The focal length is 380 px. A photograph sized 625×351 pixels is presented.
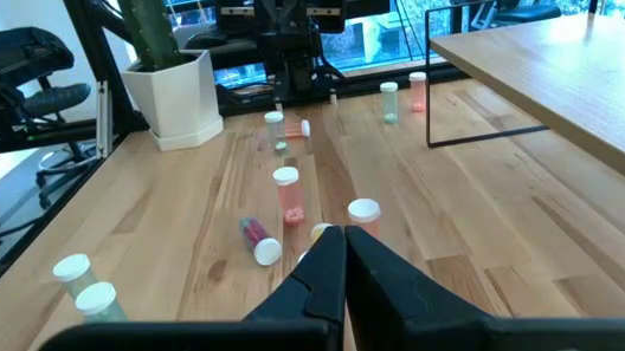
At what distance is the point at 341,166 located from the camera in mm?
524

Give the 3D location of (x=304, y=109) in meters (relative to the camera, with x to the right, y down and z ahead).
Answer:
(-0.015, -0.126, 0.731)

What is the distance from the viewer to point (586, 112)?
236 millimetres

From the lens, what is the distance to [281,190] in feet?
1.35

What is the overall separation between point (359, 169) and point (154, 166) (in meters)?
0.33

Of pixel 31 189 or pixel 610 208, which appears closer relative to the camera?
pixel 610 208

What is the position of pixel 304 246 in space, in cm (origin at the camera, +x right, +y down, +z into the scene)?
(-0.8, 7.2, 39.1)

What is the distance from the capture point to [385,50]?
11.695 feet

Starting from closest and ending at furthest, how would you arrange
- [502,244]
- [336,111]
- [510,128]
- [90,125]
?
[502,244] → [510,128] → [336,111] → [90,125]

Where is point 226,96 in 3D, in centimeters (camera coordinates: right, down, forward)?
(-16.8, -15.5, 75.1)

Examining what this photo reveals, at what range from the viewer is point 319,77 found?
2.525ft

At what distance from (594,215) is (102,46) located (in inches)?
30.34

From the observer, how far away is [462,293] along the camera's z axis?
312 millimetres

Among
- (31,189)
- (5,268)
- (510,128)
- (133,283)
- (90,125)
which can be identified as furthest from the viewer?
(31,189)

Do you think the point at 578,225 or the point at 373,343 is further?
the point at 578,225

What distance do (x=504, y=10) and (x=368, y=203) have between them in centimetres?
355.7

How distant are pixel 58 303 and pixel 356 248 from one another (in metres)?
0.40

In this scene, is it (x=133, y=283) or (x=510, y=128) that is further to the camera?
(x=510, y=128)

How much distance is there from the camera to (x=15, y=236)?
1.524 ft

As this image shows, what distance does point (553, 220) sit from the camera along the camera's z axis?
370mm

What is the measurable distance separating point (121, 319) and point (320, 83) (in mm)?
568

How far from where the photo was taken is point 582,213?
1.222ft

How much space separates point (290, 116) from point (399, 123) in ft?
0.67
